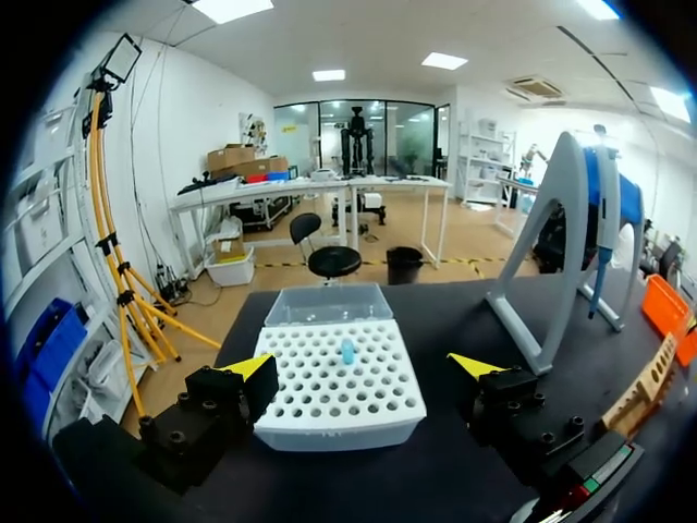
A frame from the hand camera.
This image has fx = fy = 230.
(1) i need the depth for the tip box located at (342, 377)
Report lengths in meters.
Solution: 0.160 m
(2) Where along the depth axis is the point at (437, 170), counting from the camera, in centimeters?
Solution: 522.7 cm
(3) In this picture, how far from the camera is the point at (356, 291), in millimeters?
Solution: 312 mm
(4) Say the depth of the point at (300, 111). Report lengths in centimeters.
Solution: 450.6 cm
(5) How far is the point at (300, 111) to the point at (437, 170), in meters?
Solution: 3.737 m
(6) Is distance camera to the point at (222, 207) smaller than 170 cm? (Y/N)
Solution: N
